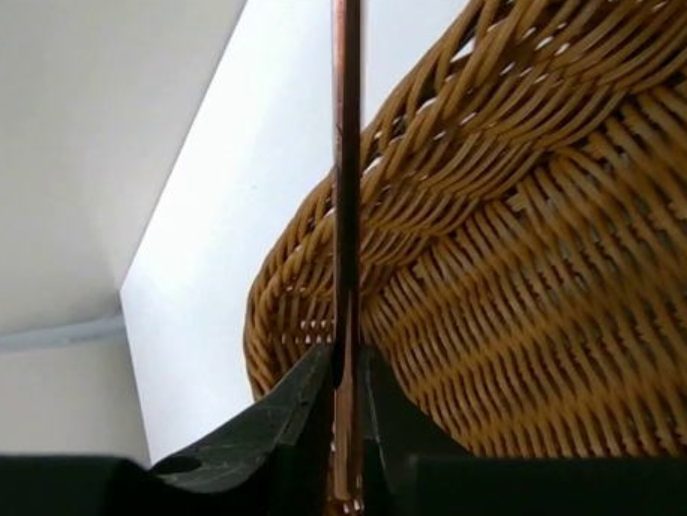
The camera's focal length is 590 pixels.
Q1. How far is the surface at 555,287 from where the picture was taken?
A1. ~0.182 metres

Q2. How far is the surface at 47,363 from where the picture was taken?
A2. ~0.678 metres

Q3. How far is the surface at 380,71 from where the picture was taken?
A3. ~0.271 metres

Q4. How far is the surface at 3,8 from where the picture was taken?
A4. ~0.352 metres

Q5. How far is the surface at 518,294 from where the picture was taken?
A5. ~0.196 metres

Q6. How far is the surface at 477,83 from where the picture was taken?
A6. ~0.148 metres

